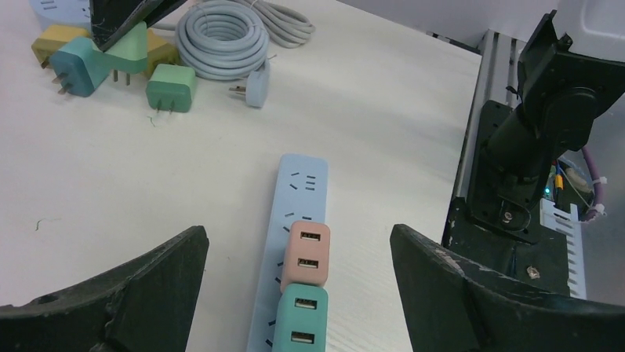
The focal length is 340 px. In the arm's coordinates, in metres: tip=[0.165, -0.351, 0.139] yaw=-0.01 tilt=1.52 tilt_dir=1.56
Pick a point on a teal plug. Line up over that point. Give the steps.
Teal plug: pixel (299, 339)
Where the gripper would land: (287, 282)
Offset right in the image ≈ 0.007 m
Offset up in the image ≈ -0.031 m
Image right, in the arm's axes = (cos(yaw), sin(yaw)) = (cos(-0.01), sin(-0.01)) = (1.000, -0.010)
Image up, in the arm's axes = (-sin(yaw), cos(yaw)) = (0.010, 1.000)
Move = offset right × image right + offset up × image up = 0.007 × (1.000, -0.010) + (-0.031) × (0.010, 1.000) = (0.007, -0.031) m
Goal = tip + move = (0.165, -0.351) + (0.007, -0.031) = (0.172, -0.382) m
Length of the move = √(0.007² + (-0.031)²) = 0.032 m
Lined up before moving (within 0.02 m)? 0.032 ≥ 0.02, so no
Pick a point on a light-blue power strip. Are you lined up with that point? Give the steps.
Light-blue power strip: pixel (299, 202)
Where the gripper would land: (287, 282)
Offset right in the image ≈ 0.012 m
Offset up in the image ≈ 0.085 m
Image right, in the arm's axes = (cos(yaw), sin(yaw)) = (cos(-0.01), sin(-0.01)) = (1.000, -0.010)
Image up, in the arm's axes = (-sin(yaw), cos(yaw)) = (0.010, 1.000)
Move = offset right × image right + offset up × image up = 0.012 × (1.000, -0.010) + 0.085 × (0.010, 1.000) = (0.013, 0.085) m
Goal = tip + move = (0.165, -0.351) + (0.013, 0.085) = (0.178, -0.266) m
Length of the move = √(0.013² + 0.085²) = 0.086 m
Lined up (within 0.02 m)? 0.086 ≥ 0.02, so no
